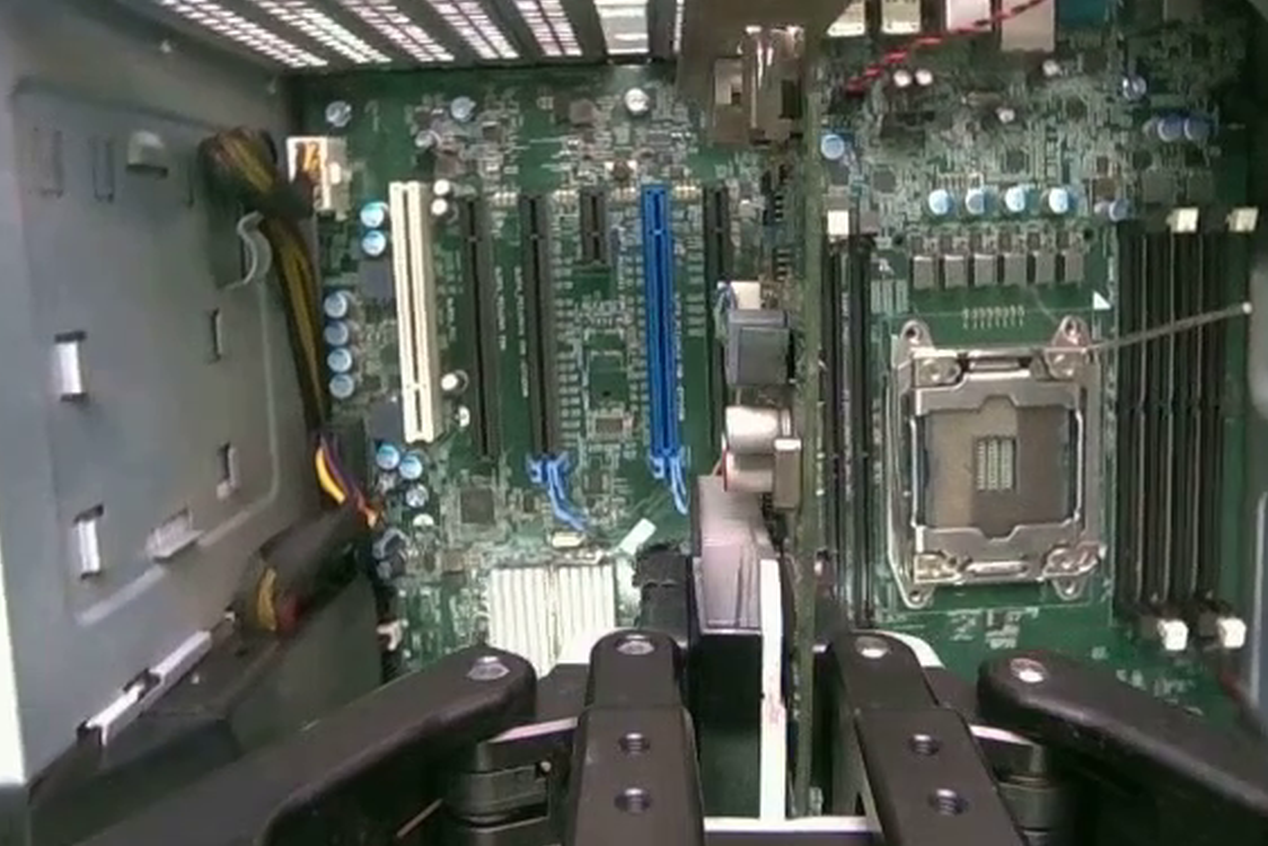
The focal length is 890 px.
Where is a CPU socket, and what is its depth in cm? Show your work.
Pixel: (993, 429)
Edge pixels: (991, 349), (995, 584)
Apparent size = sqrt((995 - 991)^2 + (584 - 349)^2) = 235 px
Real size: about 8.4 cm
Distance = focal length * real size / apparent size = 890 * 8.4 / 235 = 31.8 cm
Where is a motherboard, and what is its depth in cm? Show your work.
Pixel: (542, 233)
Edge pixels: (326, 329), (1245, 347)
Apparent size = sqrt((1245 - 326)^2 + (347 - 329)^2) = 919 px
Real size: about 31.9 cm
Distance = focal length * real size / apparent size = 890 * 31.9 / 919 = 30.9 cm
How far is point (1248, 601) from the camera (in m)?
0.316
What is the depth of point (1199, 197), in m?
0.305
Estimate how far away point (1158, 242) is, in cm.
30.3
